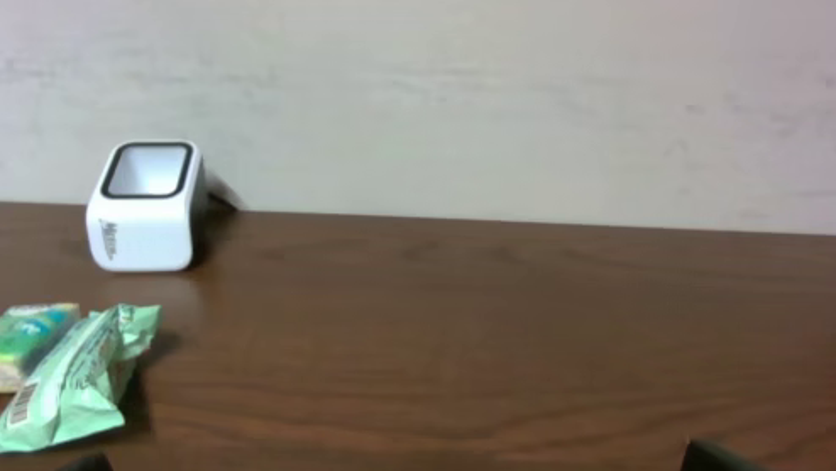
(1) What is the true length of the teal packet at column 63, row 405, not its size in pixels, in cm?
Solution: 10.4 cm
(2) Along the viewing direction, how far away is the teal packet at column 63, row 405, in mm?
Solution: 298 mm
